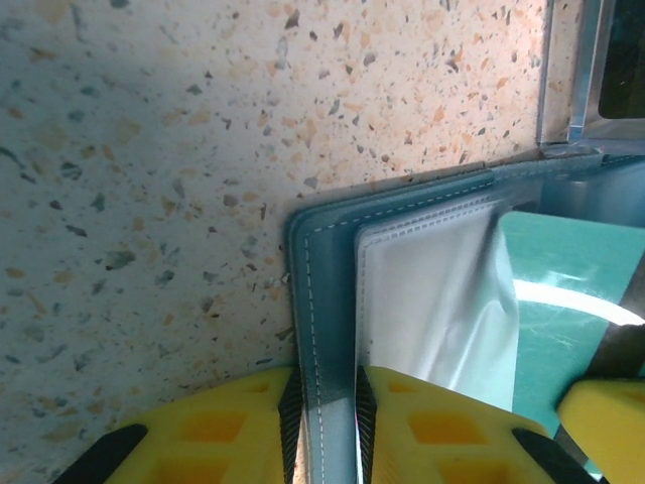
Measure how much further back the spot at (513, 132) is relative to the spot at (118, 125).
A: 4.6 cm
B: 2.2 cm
A
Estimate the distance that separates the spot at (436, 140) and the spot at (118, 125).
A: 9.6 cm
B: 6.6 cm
B
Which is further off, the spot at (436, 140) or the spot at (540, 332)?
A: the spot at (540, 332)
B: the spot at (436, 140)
A
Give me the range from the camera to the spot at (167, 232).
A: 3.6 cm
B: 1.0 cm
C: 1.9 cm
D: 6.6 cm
D
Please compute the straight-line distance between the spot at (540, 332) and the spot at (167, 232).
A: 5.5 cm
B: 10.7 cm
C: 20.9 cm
B
